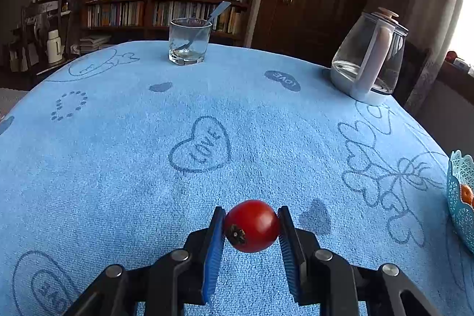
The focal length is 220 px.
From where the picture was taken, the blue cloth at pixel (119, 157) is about 17.6 cm away.
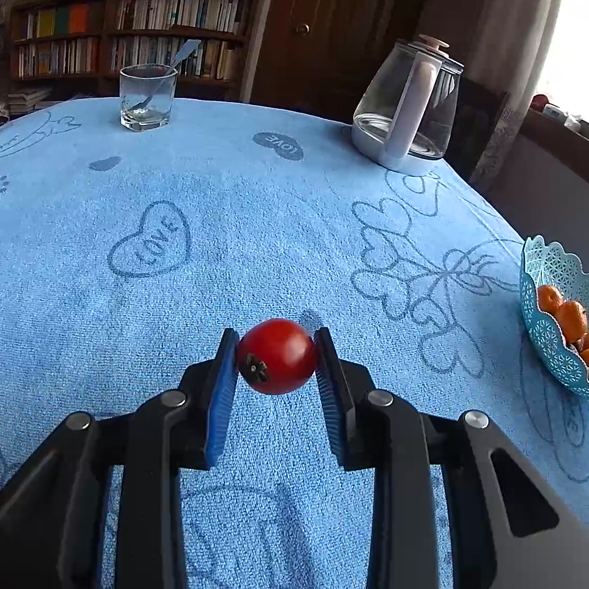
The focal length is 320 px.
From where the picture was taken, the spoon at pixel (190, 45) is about 29.3 cm away.
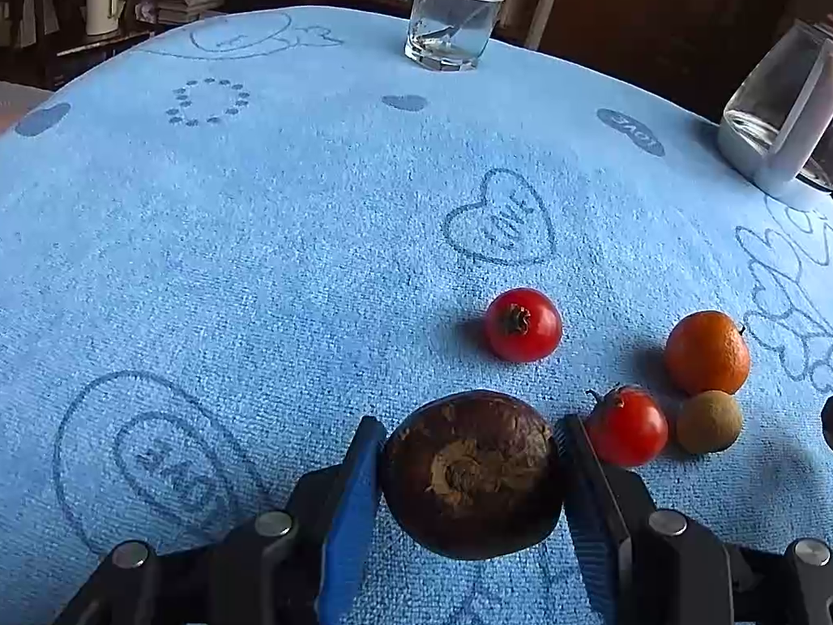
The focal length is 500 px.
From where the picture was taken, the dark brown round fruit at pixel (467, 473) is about 9.9 cm away.
